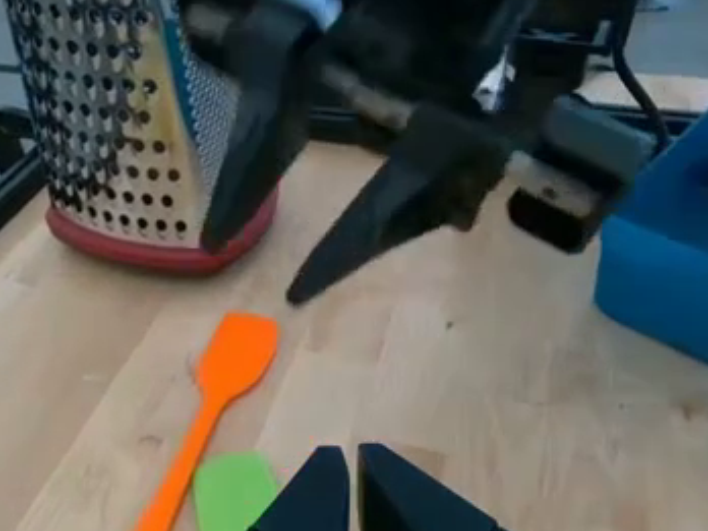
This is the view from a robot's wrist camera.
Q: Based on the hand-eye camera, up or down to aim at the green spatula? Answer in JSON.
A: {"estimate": "down"}
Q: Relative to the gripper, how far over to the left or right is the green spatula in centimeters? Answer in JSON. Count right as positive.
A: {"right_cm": -3.5}
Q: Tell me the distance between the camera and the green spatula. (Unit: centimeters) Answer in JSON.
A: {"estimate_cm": 32.1}
